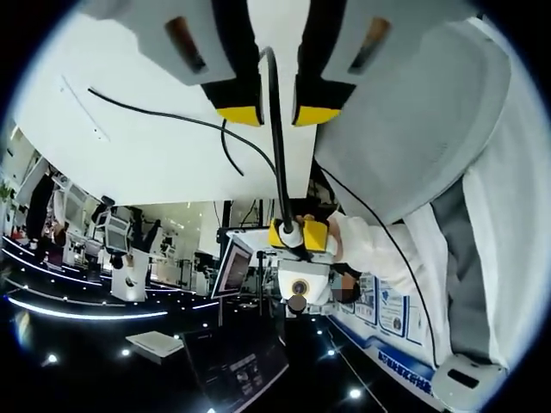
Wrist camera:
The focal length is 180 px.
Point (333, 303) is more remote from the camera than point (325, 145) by 2944 millimetres.
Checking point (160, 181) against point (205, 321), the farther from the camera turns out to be point (205, 321).
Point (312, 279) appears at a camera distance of 233 millimetres.
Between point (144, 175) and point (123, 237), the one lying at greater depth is point (123, 237).
